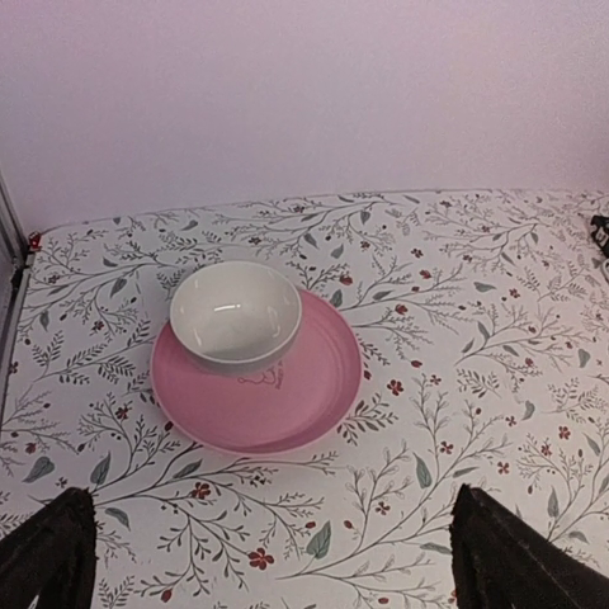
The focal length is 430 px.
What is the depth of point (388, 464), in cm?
35.4
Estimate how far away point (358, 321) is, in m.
0.464
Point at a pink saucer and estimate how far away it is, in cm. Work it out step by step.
Pixel: (289, 381)
Edges: (158, 403), (361, 355)
Size in the image = √((361 - 158)² + (403 - 355)²) = 209 px
Physical size ≈ 19.1 cm
Distance = focal length × physical size / size in the image = 430 × 19.1 / 209 = 39.3 cm
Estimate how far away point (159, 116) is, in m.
0.481
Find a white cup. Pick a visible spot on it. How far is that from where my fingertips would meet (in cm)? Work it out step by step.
Where the fingertips would meet: pixel (273, 517), depth ≈ 9.4 cm
White cup: pixel (235, 314), depth ≈ 42.3 cm
Ahead = object depth - fingertip depth = 42.3 - 9.4 = 32.9 cm
Right of the fingertips ≈ -3.7 cm
Down from the fingertips ≈ -3.7 cm
Distance = √(ahead² + right² + down²) = √(32.9² + (-3.7)² + (-3.7)²) = 33.3 cm
